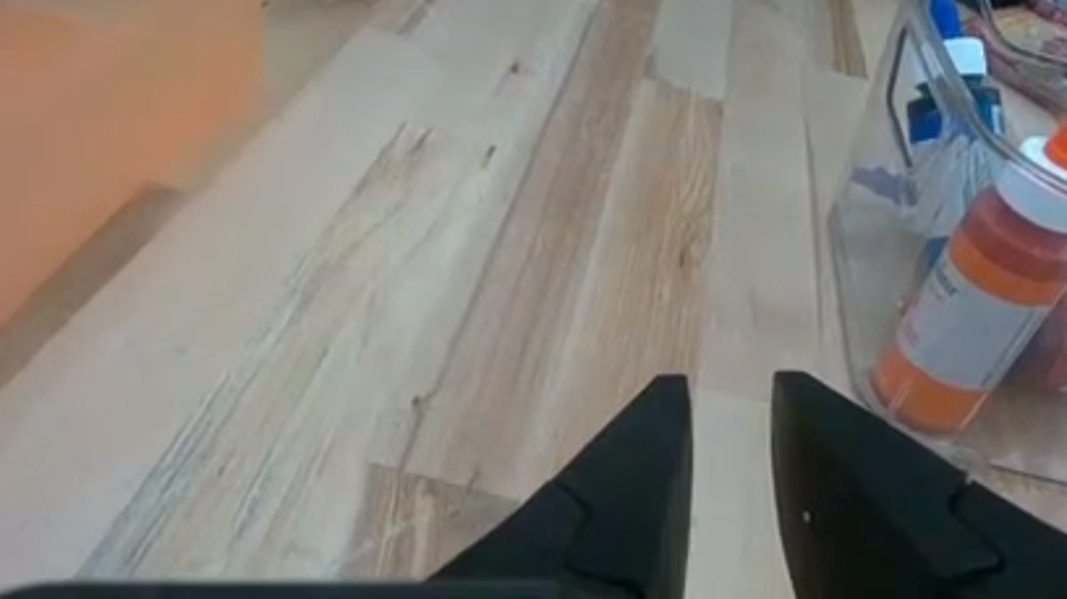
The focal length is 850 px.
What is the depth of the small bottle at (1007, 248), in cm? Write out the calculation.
True size ≈ 3.5 cm
Edge pixels: (961, 219), (1065, 284)
Size in the image = √((1065 − 961)² + (284 − 219)²) = 123 px
Distance = focal length × true size ÷ size in the image = 850 × 3.5 ÷ 123 = 24.2 cm
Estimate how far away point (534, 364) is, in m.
0.263
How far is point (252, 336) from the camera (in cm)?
24.3
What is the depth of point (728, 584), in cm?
22.1
